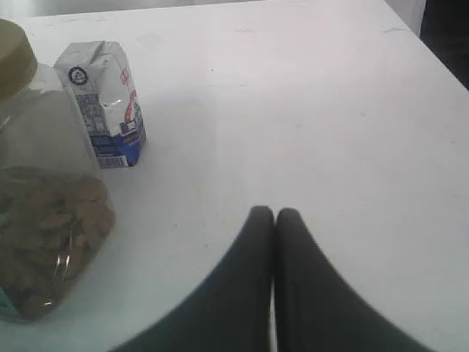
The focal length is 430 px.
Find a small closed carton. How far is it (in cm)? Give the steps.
Pixel: (104, 104)
Endpoints: (82, 42), (135, 164)
Size in pixels = √((135 − 82)² + (164 − 42)²) = 133 px
Physical size ≈ 11.2 cm
Distance = focal length × physical size / size in pixels = 430 × 11.2 / 133 = 36.2 cm
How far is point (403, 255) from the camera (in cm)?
29.0
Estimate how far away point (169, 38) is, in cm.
61.5
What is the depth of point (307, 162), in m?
0.374
